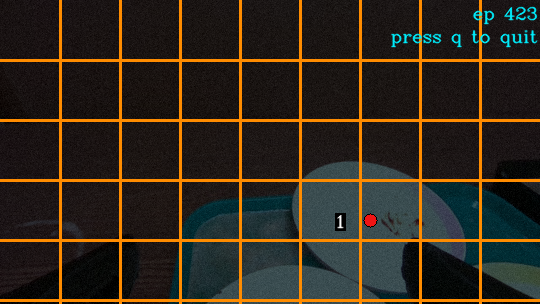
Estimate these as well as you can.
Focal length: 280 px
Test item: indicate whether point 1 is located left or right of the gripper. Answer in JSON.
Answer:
{"estimate": "right"}
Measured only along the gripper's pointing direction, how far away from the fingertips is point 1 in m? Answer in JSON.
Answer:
{"estimate_m": 0.193}
